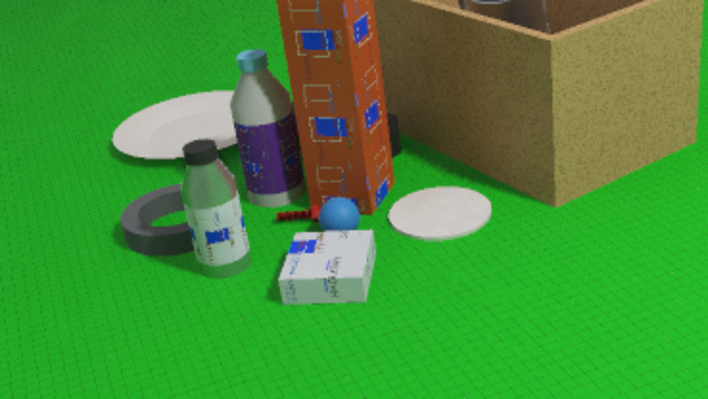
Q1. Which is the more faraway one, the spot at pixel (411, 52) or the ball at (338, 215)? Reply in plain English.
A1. Depth comparison of the spot at pixel (411, 52) and the ball at (338, 215): the farther is the spot at pixel (411, 52).

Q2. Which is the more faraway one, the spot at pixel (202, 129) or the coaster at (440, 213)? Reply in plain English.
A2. Depth comparison of the spot at pixel (202, 129) and the coaster at (440, 213): the farther is the spot at pixel (202, 129).

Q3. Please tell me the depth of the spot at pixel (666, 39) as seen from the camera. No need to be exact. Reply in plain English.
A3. The estimated depth of the spot at pixel (666, 39) from the camera is 93 cm.

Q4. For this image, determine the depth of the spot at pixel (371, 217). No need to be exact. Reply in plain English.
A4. The depth of the spot at pixel (371, 217) is 95 cm.

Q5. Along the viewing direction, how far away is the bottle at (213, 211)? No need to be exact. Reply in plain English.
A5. The z-distance from the camera to the bottle at (213, 211) is 85 cm.

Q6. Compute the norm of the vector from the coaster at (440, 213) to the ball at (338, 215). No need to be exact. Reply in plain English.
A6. The real-world distance between the coaster at (440, 213) and the ball at (338, 215) is approximately 11 cm.

